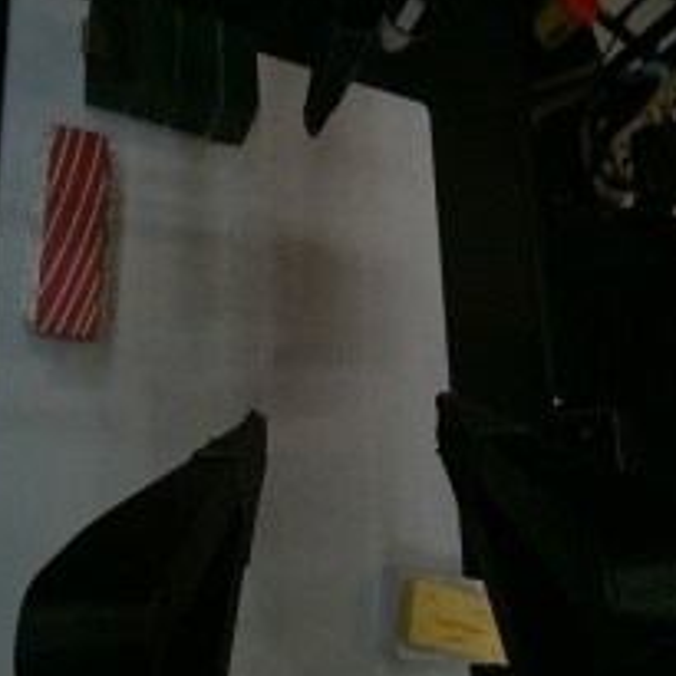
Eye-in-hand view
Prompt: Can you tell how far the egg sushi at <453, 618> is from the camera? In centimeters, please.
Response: roughly 31.4 cm

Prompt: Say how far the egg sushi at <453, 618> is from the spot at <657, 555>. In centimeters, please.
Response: roughly 26.5 cm

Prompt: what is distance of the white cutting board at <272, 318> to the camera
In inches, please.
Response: roughly 13.1 in

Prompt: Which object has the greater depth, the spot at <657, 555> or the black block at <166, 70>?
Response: the black block at <166, 70>

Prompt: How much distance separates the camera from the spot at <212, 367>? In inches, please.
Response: roughly 12.2 in

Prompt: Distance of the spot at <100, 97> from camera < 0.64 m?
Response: yes

